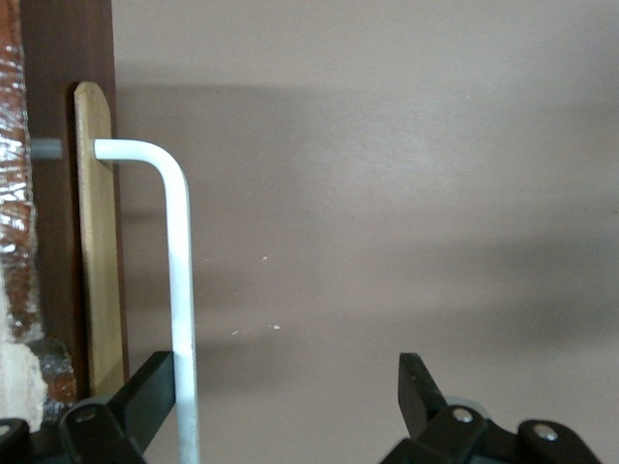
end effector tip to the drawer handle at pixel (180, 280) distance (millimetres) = 66
